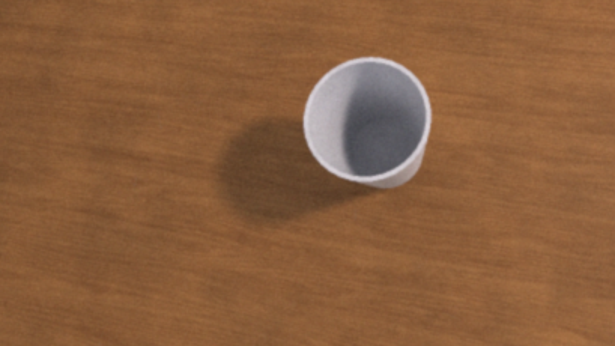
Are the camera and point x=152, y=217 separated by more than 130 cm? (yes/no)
no
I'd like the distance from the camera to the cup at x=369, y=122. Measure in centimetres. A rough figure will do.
Roughly 50 cm.
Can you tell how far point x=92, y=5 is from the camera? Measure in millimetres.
Point x=92, y=5 sits about 603 mm away.
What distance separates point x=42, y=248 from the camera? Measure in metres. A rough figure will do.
It's 0.56 m away.
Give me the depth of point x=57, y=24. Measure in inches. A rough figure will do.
The depth is 24 in.
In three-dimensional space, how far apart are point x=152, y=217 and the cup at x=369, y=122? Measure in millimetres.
201 mm
